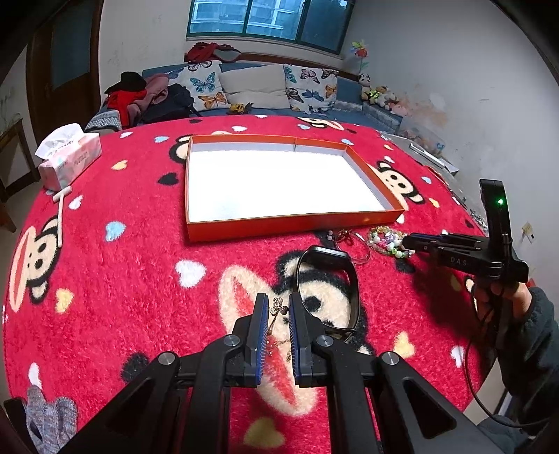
Q: Between the spot at (160, 273) and the spot at (243, 176), what's closest to the camera?
A: the spot at (160, 273)
Q: Estimate the camera's range to the spot at (248, 263). Answer in centimeters.
A: 20.8cm
Q: How far back from the lens is the spot at (333, 246) in centimeters?
A: 24.5cm
